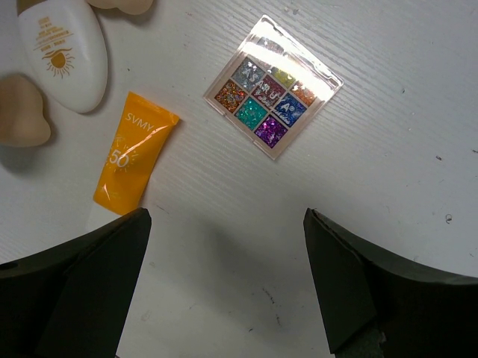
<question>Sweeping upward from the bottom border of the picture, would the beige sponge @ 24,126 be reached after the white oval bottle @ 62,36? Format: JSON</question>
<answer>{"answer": "no"}</answer>
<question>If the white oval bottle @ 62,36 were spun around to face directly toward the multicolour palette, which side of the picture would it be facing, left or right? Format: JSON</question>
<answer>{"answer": "right"}</answer>
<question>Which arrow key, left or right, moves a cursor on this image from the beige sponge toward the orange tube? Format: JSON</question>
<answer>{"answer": "right"}</answer>
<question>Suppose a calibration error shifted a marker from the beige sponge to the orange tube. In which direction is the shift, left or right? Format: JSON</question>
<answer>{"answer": "right"}</answer>
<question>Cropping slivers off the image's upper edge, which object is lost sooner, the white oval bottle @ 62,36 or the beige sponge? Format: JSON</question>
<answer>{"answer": "the white oval bottle"}</answer>
